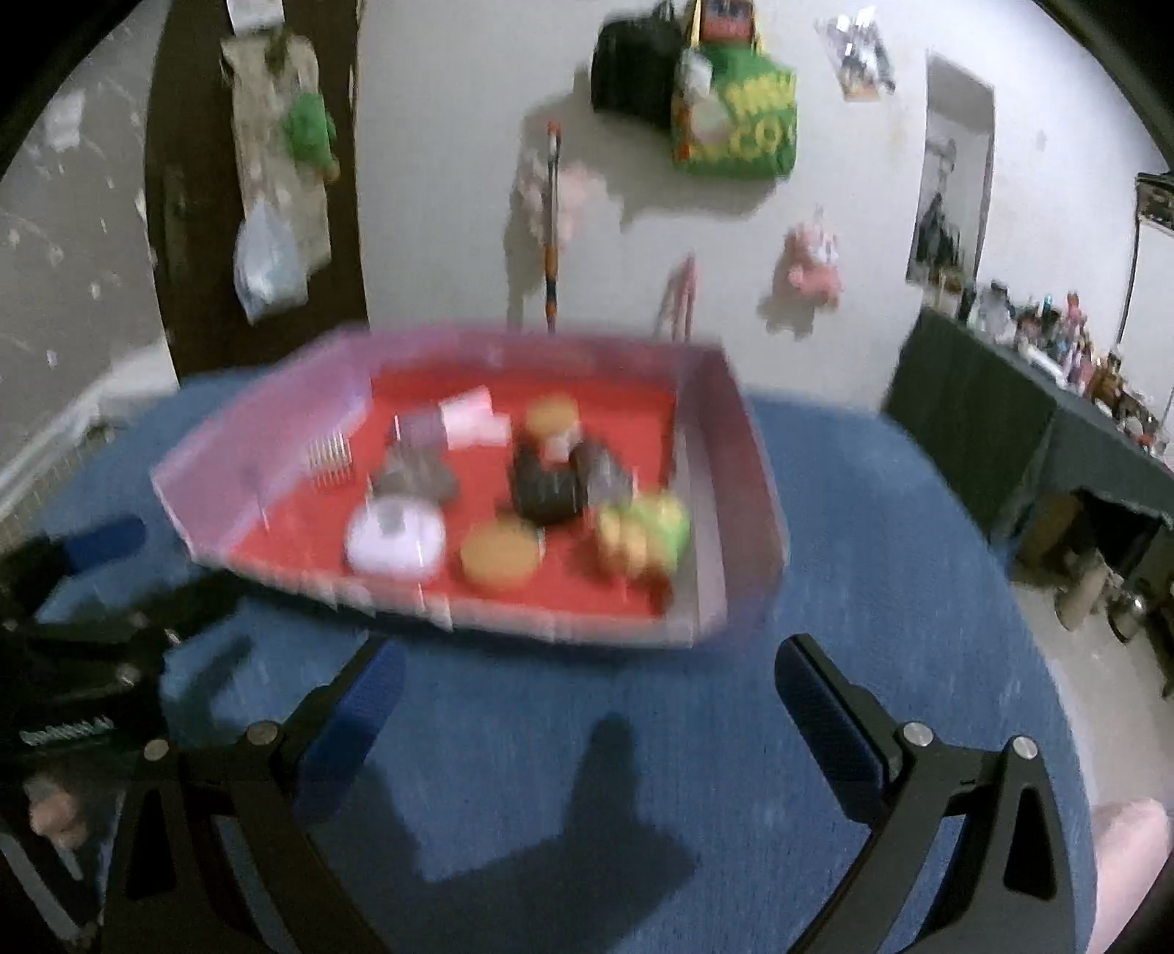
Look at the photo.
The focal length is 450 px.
Before the grasp: does the round tan soap-like puck located at [499, 551] fit within a 6 cm grip aperture?
[1] No
[2] Yes
2
Tell me the distance from the viewpoint to the round tan soap-like puck located at [499, 551].
[1] 20.8 cm
[2] 37.5 cm
1
